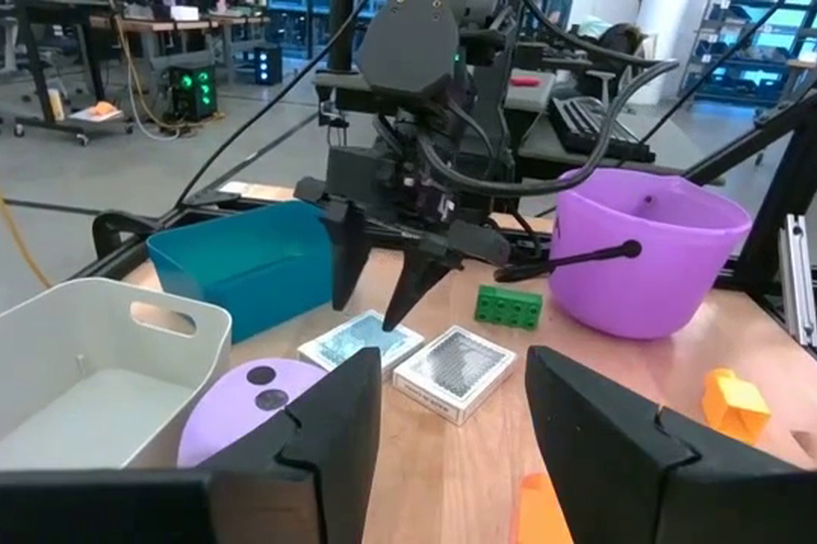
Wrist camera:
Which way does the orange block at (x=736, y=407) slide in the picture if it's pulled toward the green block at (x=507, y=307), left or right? left
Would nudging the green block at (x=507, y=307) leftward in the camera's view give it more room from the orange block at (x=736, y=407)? yes
